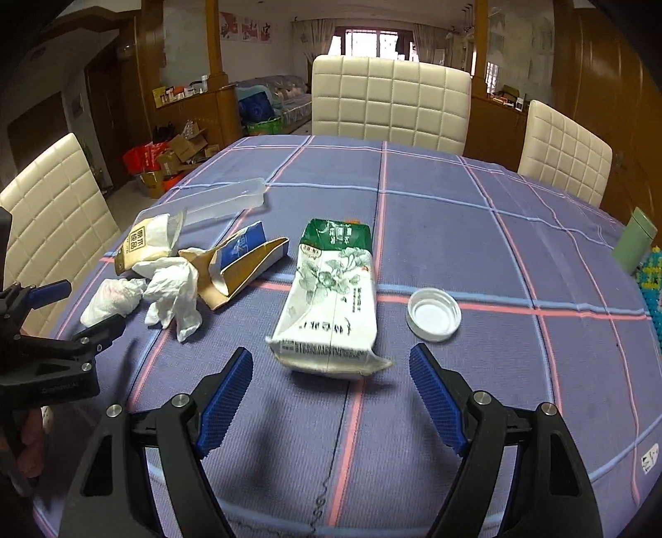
1. the depth at the flattened green-and-white milk carton at (331, 294)?
Around 146 millimeters.
2. Order the white bottle cap at (434, 314) and the surface at (315, 476) by distance to the camera: which is closest?
Going with the surface at (315, 476).
3. How far away does the torn blue-and-brown cardboard box at (239, 265) sit from the point where this was shot?
Depth: 181 millimeters.
4. The surface at (159, 177) — depth?
Depth: 1838 millimeters.
5. closer to camera: the surface at (298, 155) or the surface at (241, 292)?
The surface at (241, 292) is in front.
6. Q: distance between the surface at (128, 250) and the white bottle cap at (434, 314)?
I get 278 millimeters.
